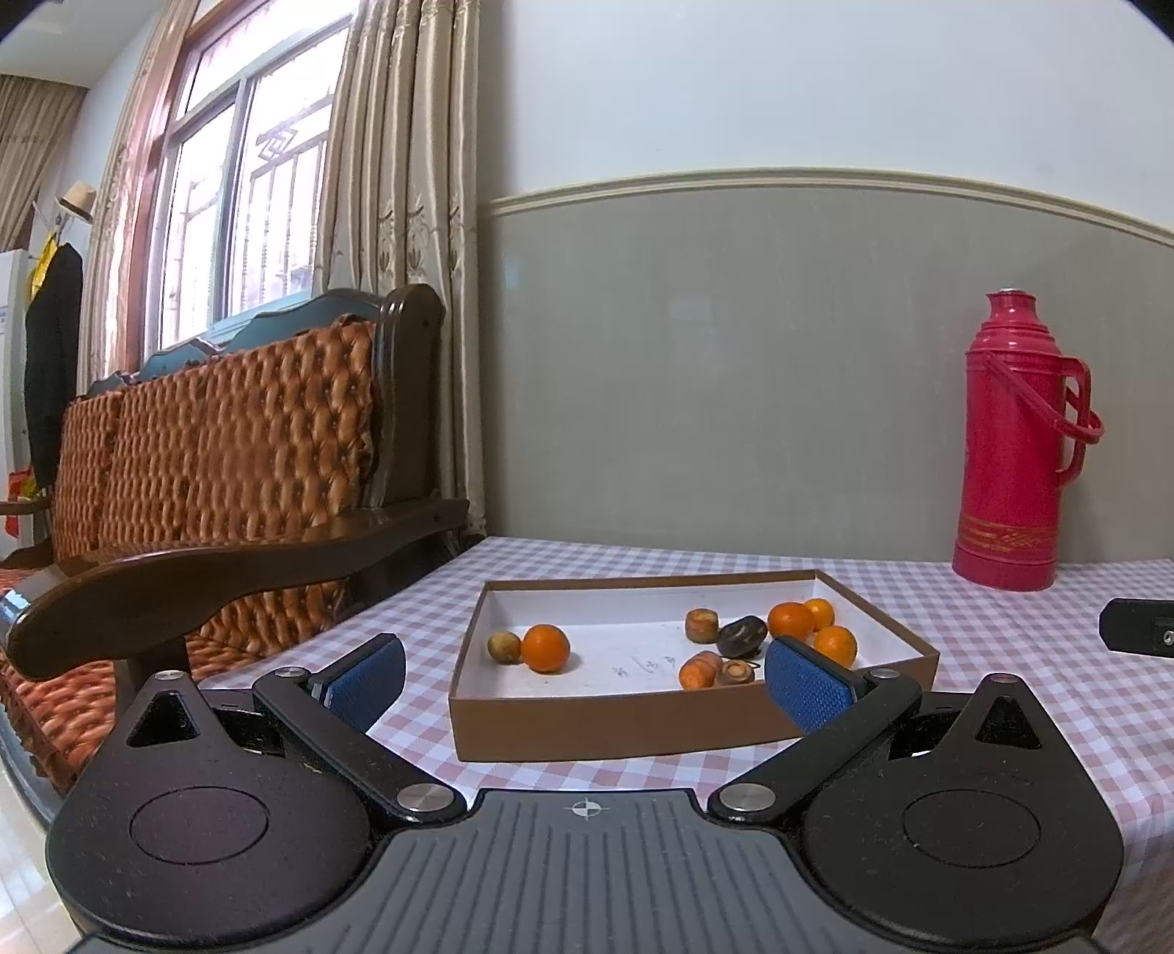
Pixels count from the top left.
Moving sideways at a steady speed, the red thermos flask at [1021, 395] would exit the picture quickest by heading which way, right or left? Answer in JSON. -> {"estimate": "right"}
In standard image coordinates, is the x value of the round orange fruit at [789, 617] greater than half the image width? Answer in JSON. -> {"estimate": "yes"}
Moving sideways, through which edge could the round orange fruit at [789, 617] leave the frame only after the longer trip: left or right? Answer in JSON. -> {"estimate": "left"}
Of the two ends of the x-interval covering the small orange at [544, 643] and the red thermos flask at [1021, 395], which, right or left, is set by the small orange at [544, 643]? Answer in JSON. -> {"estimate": "left"}
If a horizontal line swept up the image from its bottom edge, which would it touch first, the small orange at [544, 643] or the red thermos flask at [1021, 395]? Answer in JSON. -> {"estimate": "the small orange"}
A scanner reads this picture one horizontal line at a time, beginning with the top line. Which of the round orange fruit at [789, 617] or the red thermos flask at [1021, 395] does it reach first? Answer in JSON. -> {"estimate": "the red thermos flask"}
